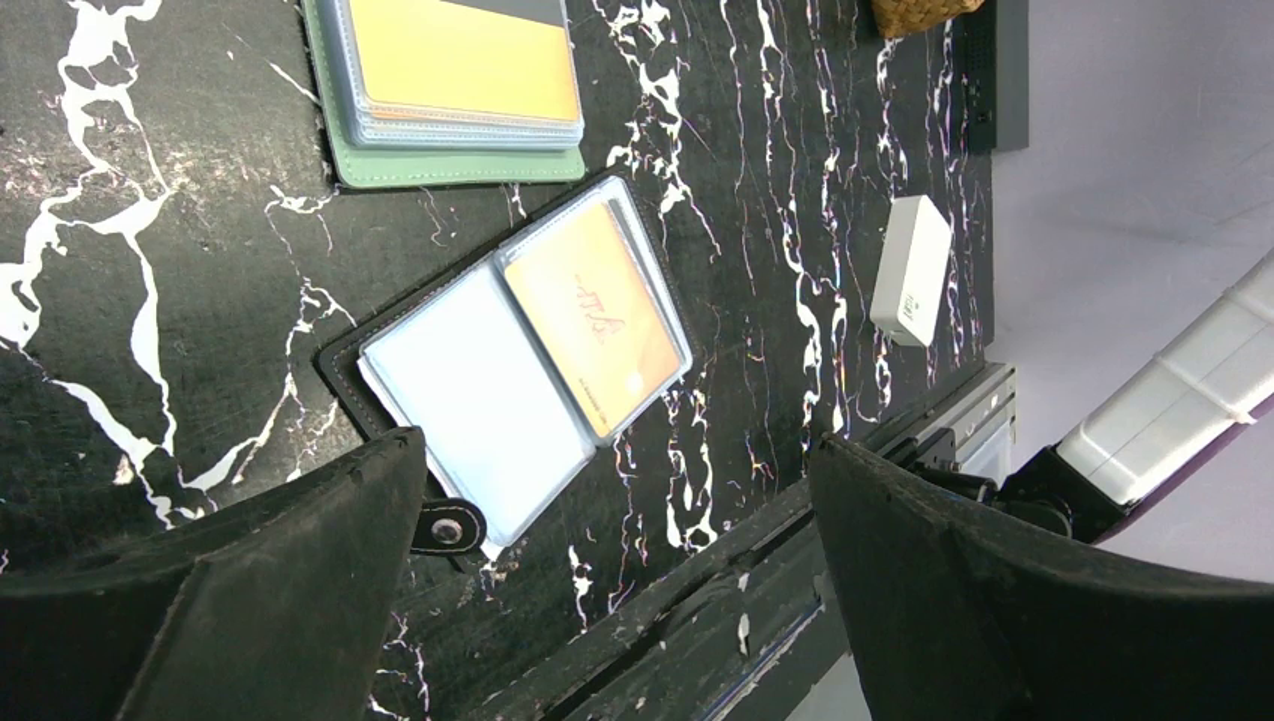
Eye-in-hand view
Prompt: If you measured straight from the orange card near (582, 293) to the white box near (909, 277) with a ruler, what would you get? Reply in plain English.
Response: Straight-line distance, the orange card near (582, 293) to the white box near (909, 277): 12.5 inches.

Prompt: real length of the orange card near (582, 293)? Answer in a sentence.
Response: At its longest, the orange card near (582, 293) measures roughly 3.4 inches.

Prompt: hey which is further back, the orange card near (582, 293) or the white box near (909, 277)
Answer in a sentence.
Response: Of the two, the orange card near (582, 293) and the white box near (909, 277), the farther is the white box.

